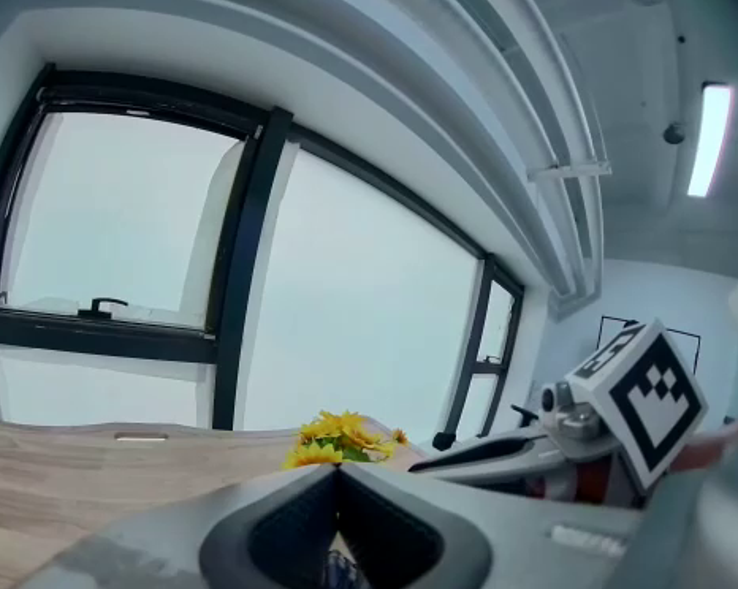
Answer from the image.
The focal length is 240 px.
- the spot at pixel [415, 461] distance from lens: 0.522 meters
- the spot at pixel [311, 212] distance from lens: 0.947 meters
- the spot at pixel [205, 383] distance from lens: 0.648 meters
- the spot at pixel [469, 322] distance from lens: 1.767 meters
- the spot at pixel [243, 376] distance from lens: 0.737 meters
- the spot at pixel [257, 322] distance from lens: 0.794 meters
